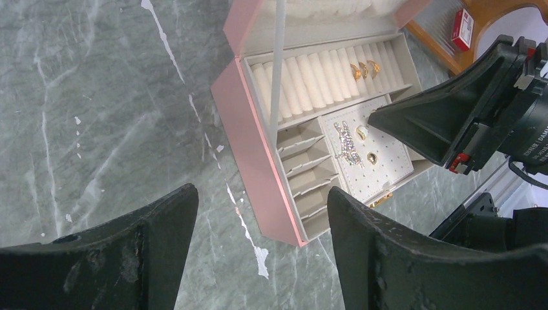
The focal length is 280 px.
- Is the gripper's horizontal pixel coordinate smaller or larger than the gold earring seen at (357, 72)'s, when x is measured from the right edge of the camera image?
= larger
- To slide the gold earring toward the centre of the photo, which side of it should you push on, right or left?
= right
